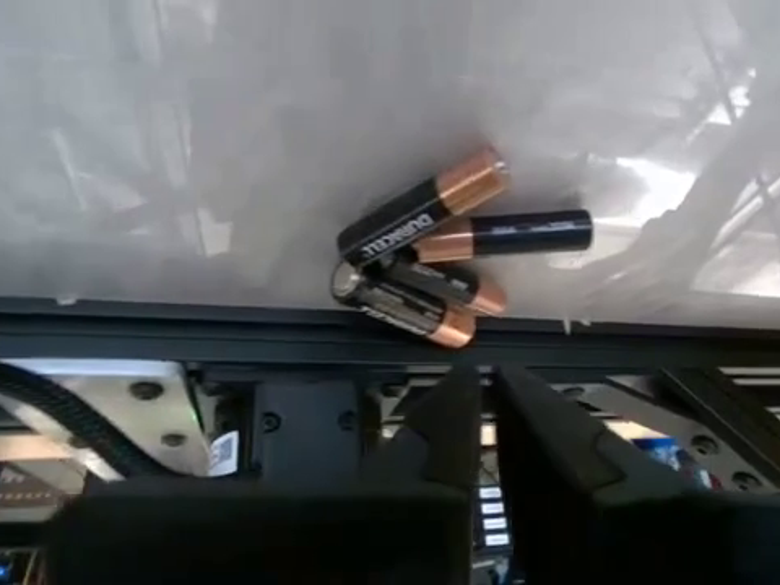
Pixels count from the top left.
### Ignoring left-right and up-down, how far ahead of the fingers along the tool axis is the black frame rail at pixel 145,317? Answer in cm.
4.7 cm.

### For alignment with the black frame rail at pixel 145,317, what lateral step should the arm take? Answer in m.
Left by 0.093 m.

